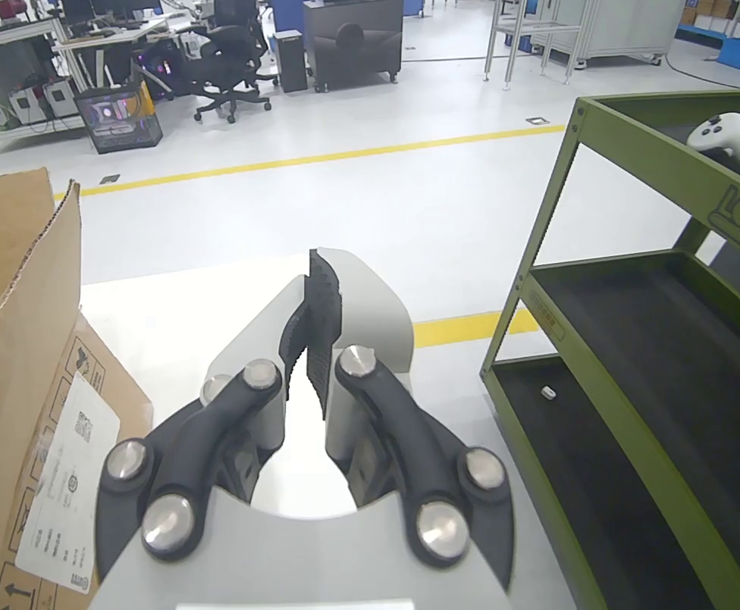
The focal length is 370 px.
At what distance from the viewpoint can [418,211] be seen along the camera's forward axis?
75.57 inches

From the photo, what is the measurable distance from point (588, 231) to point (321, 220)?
4.155 feet

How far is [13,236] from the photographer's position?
0.243 meters

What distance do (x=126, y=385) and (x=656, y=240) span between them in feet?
6.649

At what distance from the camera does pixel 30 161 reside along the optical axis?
2412 millimetres

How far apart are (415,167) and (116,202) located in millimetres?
1913

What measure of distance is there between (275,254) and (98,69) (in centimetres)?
230.8

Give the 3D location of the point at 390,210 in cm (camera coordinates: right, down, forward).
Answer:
(9.7, -50.7, 193.6)

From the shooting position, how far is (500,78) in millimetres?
3436

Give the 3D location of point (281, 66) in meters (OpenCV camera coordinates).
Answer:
(-0.829, -2.263, 3.140)

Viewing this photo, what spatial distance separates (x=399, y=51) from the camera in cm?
308.0

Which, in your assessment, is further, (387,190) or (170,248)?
(387,190)

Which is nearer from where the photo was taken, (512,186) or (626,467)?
(626,467)

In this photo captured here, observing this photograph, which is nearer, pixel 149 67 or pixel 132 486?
pixel 132 486

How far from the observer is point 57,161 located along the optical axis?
7.935 feet

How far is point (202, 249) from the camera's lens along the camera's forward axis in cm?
168.6

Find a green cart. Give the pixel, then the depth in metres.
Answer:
(600,270), 0.799 metres

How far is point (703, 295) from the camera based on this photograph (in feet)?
2.511

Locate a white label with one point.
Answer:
[64,489]
